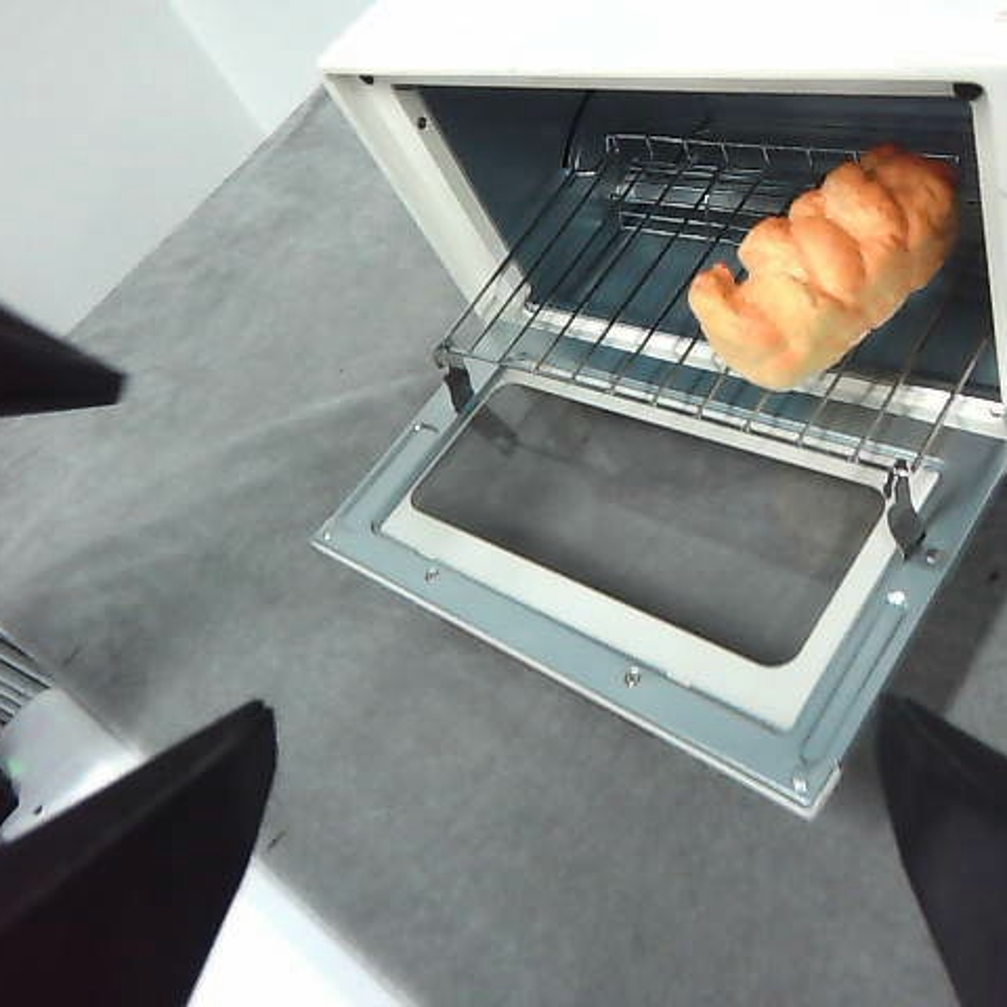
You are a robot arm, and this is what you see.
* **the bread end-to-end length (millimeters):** 106
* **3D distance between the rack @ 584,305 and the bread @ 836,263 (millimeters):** 159
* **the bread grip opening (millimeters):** 54
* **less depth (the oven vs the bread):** bread
